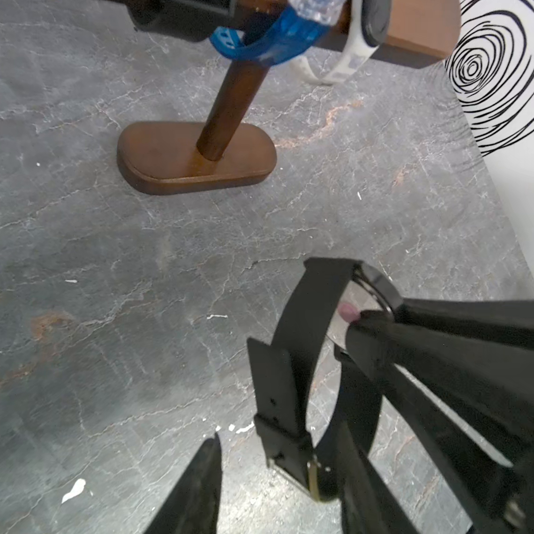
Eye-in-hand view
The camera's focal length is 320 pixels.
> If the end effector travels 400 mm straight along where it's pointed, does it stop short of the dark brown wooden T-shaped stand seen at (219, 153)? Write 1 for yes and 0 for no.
0
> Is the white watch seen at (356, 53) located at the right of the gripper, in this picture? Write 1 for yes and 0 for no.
1
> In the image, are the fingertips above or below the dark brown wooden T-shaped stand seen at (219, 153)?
The fingertips appear below the dark brown wooden T-shaped stand seen at (219, 153) in the image.
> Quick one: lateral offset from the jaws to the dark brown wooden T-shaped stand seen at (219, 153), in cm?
4.3 cm to the left, approximately.
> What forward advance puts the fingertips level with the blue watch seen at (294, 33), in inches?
Still 3.5 in.
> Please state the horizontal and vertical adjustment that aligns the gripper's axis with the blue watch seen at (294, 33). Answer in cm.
Shift 0.7 cm to the right and 11.1 cm up.
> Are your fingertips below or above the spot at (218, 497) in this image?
The fingertips appear above the spot at (218, 497) in the image.
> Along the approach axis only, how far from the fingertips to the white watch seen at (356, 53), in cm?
I'd say 10.8 cm.
